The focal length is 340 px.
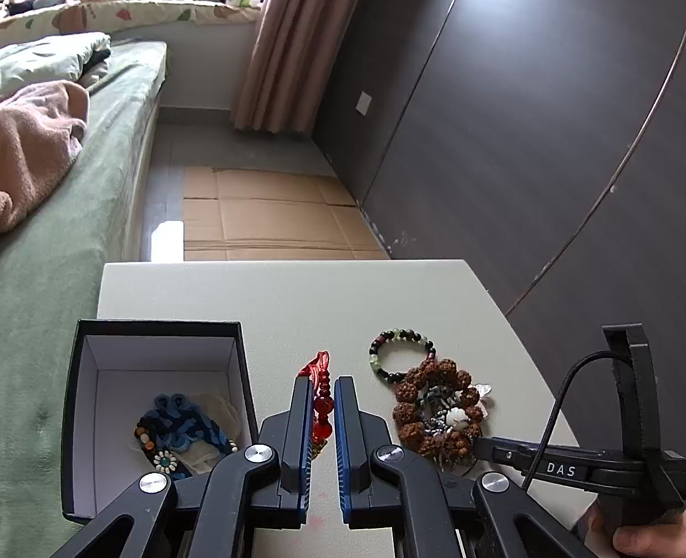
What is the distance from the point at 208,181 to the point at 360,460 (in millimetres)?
1292

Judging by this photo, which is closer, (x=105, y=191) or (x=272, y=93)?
(x=105, y=191)

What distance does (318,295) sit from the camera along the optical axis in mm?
325

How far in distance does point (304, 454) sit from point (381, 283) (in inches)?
11.91

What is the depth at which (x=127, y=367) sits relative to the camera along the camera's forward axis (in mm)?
197

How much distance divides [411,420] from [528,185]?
2.252 feet

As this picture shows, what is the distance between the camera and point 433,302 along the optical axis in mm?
377

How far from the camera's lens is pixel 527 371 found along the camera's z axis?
1.142 ft

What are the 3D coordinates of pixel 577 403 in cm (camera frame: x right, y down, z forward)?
(51.8, 26.1, 58.2)

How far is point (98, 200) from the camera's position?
1.048 feet

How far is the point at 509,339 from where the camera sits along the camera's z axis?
1.236ft

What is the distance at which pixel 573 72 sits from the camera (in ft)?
1.773

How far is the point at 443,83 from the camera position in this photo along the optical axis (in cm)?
91.3

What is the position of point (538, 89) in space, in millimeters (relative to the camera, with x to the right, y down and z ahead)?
(478, -462, 634)

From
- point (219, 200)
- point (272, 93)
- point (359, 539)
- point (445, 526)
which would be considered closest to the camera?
point (445, 526)

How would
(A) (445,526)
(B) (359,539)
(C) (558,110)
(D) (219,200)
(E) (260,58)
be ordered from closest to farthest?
(A) (445,526) < (B) (359,539) < (C) (558,110) < (D) (219,200) < (E) (260,58)

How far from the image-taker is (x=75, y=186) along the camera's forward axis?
31.6 cm

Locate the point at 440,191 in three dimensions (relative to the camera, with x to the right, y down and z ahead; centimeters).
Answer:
(29.1, -26.3, 97.3)

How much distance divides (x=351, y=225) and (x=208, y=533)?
1256 millimetres

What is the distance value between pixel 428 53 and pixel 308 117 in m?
0.813

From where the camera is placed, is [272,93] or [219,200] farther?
[272,93]

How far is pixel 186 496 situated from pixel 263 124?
5.606ft
